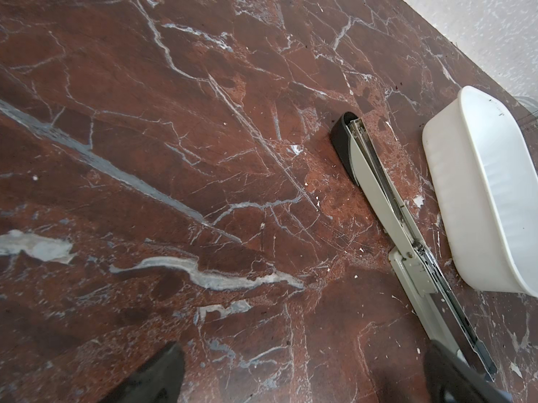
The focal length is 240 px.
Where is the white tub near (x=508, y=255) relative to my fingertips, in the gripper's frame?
20.8 centimetres right, then 5.5 centimetres down, then 13.7 centimetres forward
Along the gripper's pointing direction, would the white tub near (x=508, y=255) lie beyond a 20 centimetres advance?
nope
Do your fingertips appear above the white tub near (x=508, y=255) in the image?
nope
